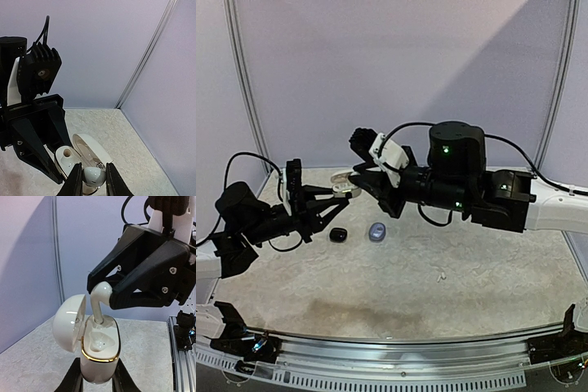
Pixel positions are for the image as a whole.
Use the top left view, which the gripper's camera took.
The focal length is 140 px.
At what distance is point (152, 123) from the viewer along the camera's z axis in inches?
27.32

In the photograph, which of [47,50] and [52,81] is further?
[52,81]

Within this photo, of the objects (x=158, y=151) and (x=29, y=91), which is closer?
(x=29, y=91)

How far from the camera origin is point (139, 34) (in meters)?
0.647

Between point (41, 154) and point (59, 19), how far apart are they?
0.500 meters

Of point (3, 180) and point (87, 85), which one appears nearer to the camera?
point (3, 180)

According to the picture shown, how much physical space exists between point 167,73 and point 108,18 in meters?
0.388

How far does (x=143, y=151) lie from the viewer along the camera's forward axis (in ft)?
2.107

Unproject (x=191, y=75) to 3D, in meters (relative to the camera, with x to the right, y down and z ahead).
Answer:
(0.419, -0.102, 0.521)

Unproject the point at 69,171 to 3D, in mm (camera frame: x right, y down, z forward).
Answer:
(-22, 60, 101)

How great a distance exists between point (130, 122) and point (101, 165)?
76.2cm

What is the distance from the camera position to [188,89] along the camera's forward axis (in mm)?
534

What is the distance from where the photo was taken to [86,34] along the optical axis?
1.795 feet

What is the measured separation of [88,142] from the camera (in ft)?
0.371

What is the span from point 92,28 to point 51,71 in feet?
1.632

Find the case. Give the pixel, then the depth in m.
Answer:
(65, 160), 0.106 m

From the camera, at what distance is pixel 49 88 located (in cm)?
14.0

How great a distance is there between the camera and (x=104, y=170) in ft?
0.311
